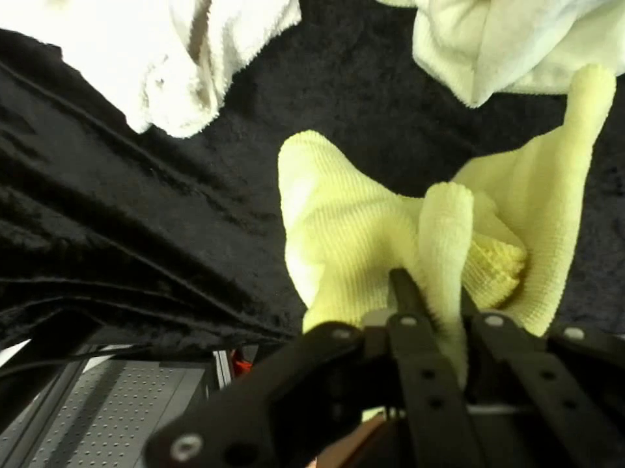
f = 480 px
Q1. Depth estimate for the point at <215, 305>, please. I need it in millimeters.
A1. 379 mm

Q2. I want to know how far the point at <535, 387> is from the camera. I need it in millimeters.
A2. 91 mm

Q3. Along the viewing direction, how far away is the point at <122, 327>, in millimeters?
A3. 365 mm

Q4. how far away is the point at <373, 139> from the camera in this shot
I need it in millimeters.
A4. 325 mm

Q5. I need to know if the point at <19, 214> is closer than 800 mm to the camera.
A5. yep

Q6. What distance separates the point at <373, 139> from the point at <122, 327>, in millimeters?
A6. 231 mm

Q7. Estimate, in the real 3D scene, the distance from the point at <619, 166> to the point at <19, 214>. I need it in millimeters.
A7. 433 mm

Q8. how far apart the point at <535, 387> and the point at <215, 305>
I need it in millimeters.
A8. 313 mm

